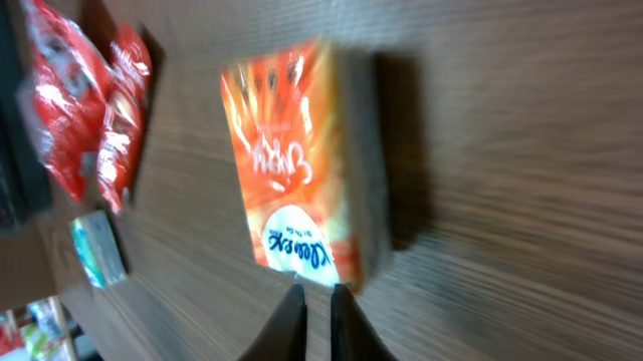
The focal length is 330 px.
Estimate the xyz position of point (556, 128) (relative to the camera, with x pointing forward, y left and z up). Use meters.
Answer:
(0.077, -0.057, 0.012)

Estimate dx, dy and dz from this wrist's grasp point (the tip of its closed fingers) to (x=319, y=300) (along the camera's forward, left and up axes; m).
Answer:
(0.052, -0.001, -0.020)

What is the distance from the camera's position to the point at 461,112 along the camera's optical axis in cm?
8.9

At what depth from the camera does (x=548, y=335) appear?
89 millimetres

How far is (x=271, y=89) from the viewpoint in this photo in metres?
0.09

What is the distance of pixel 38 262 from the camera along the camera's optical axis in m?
0.68

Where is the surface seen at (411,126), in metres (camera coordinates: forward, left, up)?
(0.100, -0.028, 0.016)

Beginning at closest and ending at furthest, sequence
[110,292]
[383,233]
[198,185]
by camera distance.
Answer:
1. [383,233]
2. [198,185]
3. [110,292]

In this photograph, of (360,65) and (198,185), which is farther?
(198,185)

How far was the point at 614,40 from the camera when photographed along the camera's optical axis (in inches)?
2.64

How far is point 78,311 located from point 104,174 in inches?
19.60

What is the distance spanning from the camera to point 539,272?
0.284 ft

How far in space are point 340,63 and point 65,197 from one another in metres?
0.48

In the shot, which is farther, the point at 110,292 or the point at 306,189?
the point at 110,292

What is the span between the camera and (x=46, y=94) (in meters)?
0.22

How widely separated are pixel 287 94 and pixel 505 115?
57 millimetres

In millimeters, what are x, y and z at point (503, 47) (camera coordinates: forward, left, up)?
(79, -46, 33)

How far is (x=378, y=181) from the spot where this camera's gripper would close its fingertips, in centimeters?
4.1

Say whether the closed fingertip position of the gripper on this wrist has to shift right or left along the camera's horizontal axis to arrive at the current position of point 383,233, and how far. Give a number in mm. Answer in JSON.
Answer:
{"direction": "right", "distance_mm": 22}

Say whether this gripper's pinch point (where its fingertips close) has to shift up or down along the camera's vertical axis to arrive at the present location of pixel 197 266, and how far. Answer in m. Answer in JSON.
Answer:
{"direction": "down", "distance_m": 0.024}

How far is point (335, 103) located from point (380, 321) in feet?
0.29

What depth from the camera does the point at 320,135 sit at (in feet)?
0.29

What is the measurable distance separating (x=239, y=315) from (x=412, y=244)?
13.4 cm

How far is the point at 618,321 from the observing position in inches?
3.07

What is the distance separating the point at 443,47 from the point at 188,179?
0.531ft

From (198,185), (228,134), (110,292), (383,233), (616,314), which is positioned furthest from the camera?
(110,292)

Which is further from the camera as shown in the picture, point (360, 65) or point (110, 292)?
point (110, 292)
